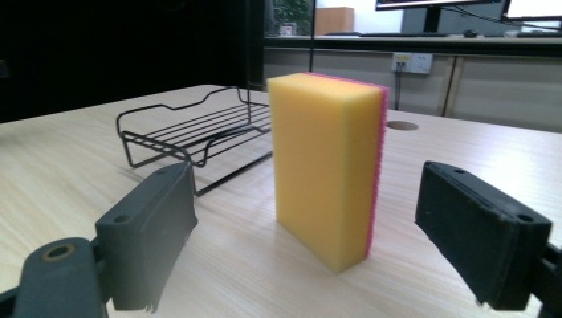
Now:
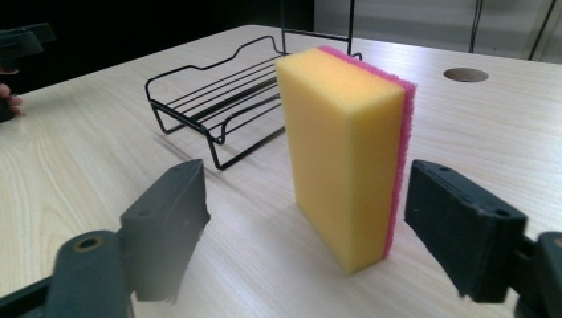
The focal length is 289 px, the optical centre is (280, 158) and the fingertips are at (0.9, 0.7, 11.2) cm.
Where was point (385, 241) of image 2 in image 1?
[366, 238]
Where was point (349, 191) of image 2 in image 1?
[341, 177]
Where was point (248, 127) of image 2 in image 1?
[218, 162]
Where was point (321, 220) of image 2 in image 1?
[307, 224]
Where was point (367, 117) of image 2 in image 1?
[358, 106]
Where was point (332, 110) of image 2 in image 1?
[328, 102]
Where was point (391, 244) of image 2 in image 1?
[371, 242]
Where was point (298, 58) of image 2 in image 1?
[289, 78]
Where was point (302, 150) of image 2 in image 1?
[291, 155]
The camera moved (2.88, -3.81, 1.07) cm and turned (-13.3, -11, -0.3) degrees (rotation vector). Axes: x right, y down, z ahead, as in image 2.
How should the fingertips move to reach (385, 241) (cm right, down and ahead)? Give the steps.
Match in image 1: (366, 238)
Lens distortion: small
Without the rotation = (366, 238) rotated by (13.3, 11, 0.3) degrees = (426, 173)
Parallax in y = 173 - 241 = -68 px
Pixels from centre = 173 - 158 = 15 px
Depth = (focal length * move down - pixels from centre * move ahead) / parallax = (289 * (-3.81) - 15 * 1.07) / (-68) = (-1101.09 - 16.05) / (-68) = -1117.14 / (-68) = 16.4 cm
Right of the camera = (x - centre x) * depth / focal length = (385 - 280) * 16.4 / 289 = 6.0 cm
Down from the camera = (y - centre y) * depth / focal length = (241 - 158) * 16.4 / 289 = 4.7 cm
From the fingertips = (right, down, depth) - fingertips = (6.0, 4.7, 16.4) - (0.9, 0.7, 11.2) = (5.1, 4.0, 5.2) cm
Would closing now pinch that exact spot? no
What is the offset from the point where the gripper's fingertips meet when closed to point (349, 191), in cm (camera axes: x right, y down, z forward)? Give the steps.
Match in image 1: (341, 177)
Lens distortion: small
Without the rotation = (341, 177) rotated by (13.3, 11, 0.3) degrees = (404, 109)
Parallax in y = 109 - 191 = -82 px
Pixels from centre = 109 - 158 = -49 px
Depth = (focal length * move down - pixels from centre * move ahead) / parallax = (289 * (-3.81) - (-49) * 1.07) / (-82) = (-1101.09 - (-52.43)) / (-82) = -1048.66 / (-82) = 12.8 cm
Right of the camera = (x - centre x) * depth / focal length = (349 - 280) * 12.8 / 289 = 3.1 cm
Down from the camera = (y - centre y) * depth / focal length = (191 - 158) * 12.8 / 289 = 1.5 cm
From the fingertips = (right, down, depth) - fingertips = (3.1, 1.5, 12.8) - (0.9, 0.7, 11.2) = (2.2, 0.8, 1.6) cm
Would closing now pinch that exact spot? maybe
